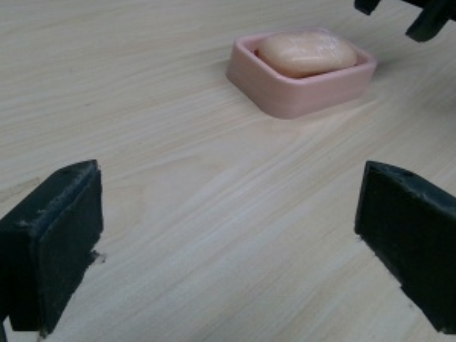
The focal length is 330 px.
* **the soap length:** 8.3 cm
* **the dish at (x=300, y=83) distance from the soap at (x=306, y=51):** 3.8 cm
